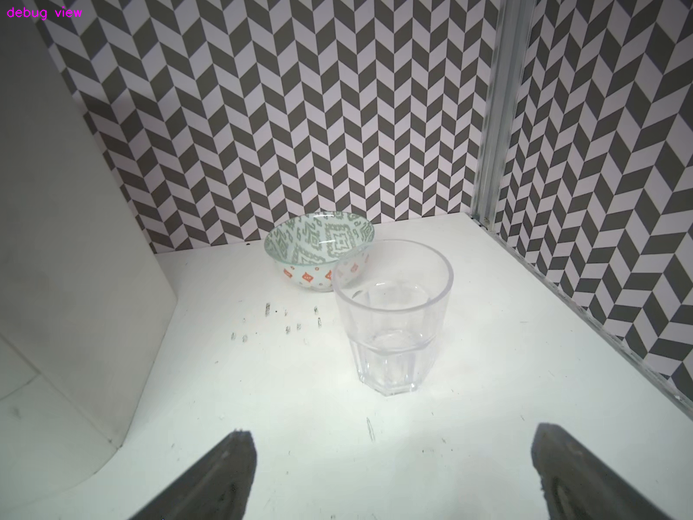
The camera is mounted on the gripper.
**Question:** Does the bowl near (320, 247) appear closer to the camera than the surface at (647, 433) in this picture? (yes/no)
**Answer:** no

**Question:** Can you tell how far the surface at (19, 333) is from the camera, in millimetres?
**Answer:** 156

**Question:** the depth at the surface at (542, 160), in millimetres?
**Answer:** 386

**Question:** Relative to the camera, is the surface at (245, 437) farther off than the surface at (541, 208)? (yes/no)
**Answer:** no

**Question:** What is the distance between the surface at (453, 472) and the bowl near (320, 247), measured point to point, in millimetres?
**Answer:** 281

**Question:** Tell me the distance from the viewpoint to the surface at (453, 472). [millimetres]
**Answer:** 177

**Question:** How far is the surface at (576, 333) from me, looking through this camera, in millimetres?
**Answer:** 264

